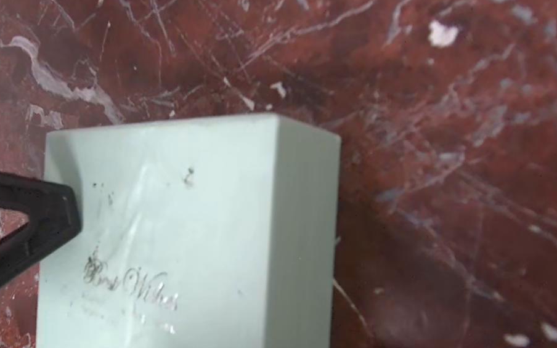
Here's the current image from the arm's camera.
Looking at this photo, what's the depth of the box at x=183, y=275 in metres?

about 0.097 m

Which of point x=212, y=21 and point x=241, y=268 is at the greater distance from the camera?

point x=212, y=21

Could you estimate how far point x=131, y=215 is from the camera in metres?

about 0.109 m

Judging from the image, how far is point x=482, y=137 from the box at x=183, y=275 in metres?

about 0.073 m

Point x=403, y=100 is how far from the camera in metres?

about 0.114 m

